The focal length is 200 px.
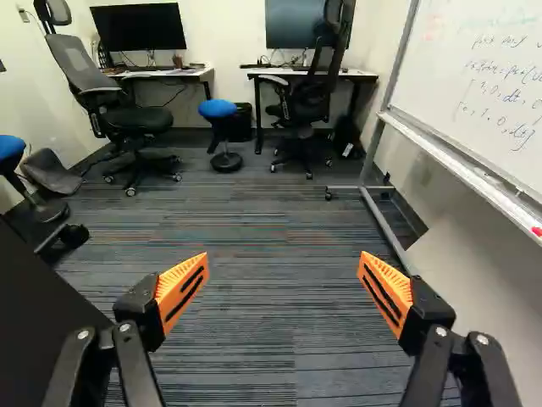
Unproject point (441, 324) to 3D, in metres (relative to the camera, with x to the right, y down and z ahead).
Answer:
(0.094, 0.064, 0.114)

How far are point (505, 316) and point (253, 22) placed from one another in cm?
286.1

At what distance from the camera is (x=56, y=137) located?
1779 millimetres

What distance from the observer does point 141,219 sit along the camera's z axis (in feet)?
4.84

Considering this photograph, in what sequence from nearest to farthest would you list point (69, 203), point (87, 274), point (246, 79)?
point (87, 274), point (69, 203), point (246, 79)

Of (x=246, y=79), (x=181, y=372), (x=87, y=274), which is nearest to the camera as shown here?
(x=181, y=372)

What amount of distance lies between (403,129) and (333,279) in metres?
0.86

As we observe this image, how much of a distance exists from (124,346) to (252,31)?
2.77 metres

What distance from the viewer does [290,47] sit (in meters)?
2.02

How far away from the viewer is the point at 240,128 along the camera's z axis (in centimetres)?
249.4

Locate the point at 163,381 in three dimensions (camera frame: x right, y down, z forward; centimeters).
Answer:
(-44.9, 66.3, 77.8)

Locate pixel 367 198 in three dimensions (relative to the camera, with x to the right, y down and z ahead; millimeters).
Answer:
(672, -106, 1510)

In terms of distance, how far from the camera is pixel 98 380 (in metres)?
0.10

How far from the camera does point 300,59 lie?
2190 mm

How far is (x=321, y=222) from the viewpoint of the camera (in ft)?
4.82

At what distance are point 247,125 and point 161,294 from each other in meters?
2.65

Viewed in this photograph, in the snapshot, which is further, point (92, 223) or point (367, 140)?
point (367, 140)

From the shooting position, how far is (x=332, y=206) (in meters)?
1.61

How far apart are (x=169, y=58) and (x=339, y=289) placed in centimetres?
281.0

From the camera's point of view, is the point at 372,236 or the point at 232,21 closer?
the point at 372,236

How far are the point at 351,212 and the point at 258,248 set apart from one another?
777 mm

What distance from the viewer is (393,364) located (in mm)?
826

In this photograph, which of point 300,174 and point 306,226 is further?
point 300,174
